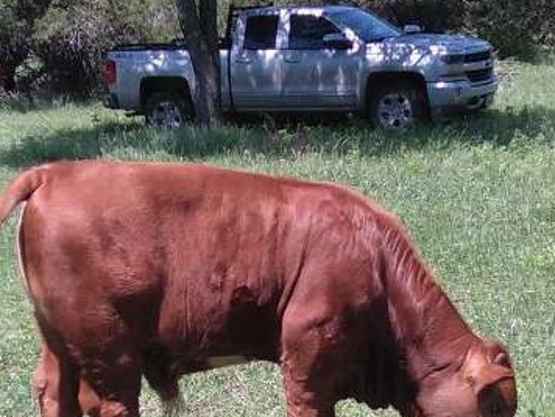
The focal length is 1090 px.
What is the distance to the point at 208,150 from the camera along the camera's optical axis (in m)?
14.9

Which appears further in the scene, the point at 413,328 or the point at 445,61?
the point at 445,61

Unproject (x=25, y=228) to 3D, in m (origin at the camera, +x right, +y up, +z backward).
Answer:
(-1.17, -0.09, -5.03)

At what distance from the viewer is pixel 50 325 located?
5066 mm

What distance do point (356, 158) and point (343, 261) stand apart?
27.5 feet

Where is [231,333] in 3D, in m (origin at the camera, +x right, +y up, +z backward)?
(-0.22, -0.59, -5.16)

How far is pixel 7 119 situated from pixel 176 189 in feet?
59.5

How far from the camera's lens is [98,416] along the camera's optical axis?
5065 mm

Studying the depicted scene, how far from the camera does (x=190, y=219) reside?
510 centimetres

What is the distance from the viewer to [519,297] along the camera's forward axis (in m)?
8.42

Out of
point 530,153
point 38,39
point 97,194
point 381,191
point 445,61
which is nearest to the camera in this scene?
point 97,194

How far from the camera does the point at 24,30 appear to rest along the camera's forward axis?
26509 millimetres

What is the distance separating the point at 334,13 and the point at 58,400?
13084 mm

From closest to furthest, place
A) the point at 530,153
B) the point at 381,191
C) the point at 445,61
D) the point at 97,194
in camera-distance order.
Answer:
the point at 97,194
the point at 381,191
the point at 530,153
the point at 445,61

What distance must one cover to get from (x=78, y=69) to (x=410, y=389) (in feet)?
77.3

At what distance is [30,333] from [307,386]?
3.88m

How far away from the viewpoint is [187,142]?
598 inches

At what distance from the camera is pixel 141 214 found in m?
5.01

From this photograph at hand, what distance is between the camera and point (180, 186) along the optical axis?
516cm

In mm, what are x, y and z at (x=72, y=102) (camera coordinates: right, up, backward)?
(-4978, 2559, -26606)

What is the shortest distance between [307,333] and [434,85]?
11.7 m

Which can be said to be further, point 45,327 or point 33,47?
point 33,47

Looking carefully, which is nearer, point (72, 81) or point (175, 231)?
point (175, 231)
